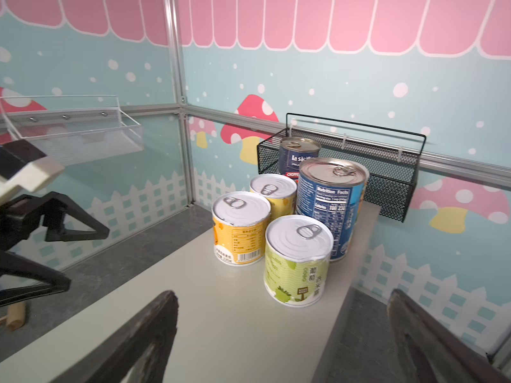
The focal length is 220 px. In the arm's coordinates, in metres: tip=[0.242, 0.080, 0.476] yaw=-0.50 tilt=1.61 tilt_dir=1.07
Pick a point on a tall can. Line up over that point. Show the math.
Tall can: pixel (299, 238)
Where the gripper would land: below the image
Gap right in the image ≈ 0.027 m
Gap up in the image ≈ 0.126 m
Image right, in the arm's axes = (cos(yaw), sin(yaw)) = (cos(-0.50), sin(-0.50)) = (0.878, -0.479)
Image up, in the arm's axes = (-sin(yaw), cos(yaw)) = (0.479, 0.878)
Move = gap right · image right + gap up · image up = 0.027 · (0.878, -0.479) + 0.126 · (0.479, 0.878) = (0.084, 0.098) m
Goal = tip + move = (0.242, 0.080) + (0.084, 0.098) = (0.326, 0.178) m
Distance to move = √(0.084² + 0.098²) = 0.129 m
Lined up already (within 0.02 m)? 0.129 ≥ 0.02, so no
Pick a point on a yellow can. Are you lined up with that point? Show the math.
Yellow can: pixel (275, 186)
Where the gripper would land: below the image
Gap right in the image ≈ -0.002 m
Gap up in the image ≈ 0.237 m
Image right, in the arm's axes = (cos(yaw), sin(yaw)) = (cos(-0.50), sin(-0.50)) = (0.878, -0.479)
Image up, in the arm's axes = (-sin(yaw), cos(yaw)) = (0.479, 0.878)
Move = gap right · image right + gap up · image up = -0.002 · (0.878, -0.479) + 0.237 · (0.479, 0.878) = (0.112, 0.209) m
Goal = tip + move = (0.242, 0.080) + (0.112, 0.209) = (0.354, 0.289) m
Distance to move = √(0.112² + 0.209²) = 0.237 m
Lined up (within 0.02 m)? 0.237 ≥ 0.02, so no
